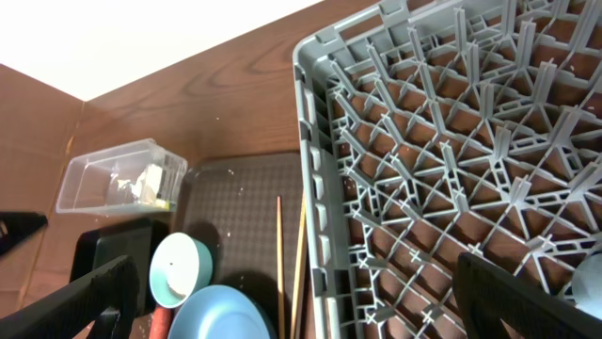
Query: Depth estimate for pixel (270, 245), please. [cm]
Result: About 48.6 cm
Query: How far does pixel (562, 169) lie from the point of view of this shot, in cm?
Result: About 32.1 cm
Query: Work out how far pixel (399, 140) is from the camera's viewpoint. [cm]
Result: About 41.4 cm
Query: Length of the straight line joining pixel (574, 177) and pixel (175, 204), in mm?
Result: About 613 mm
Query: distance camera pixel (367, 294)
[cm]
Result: About 38.5 cm
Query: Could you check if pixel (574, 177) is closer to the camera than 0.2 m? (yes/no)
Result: No
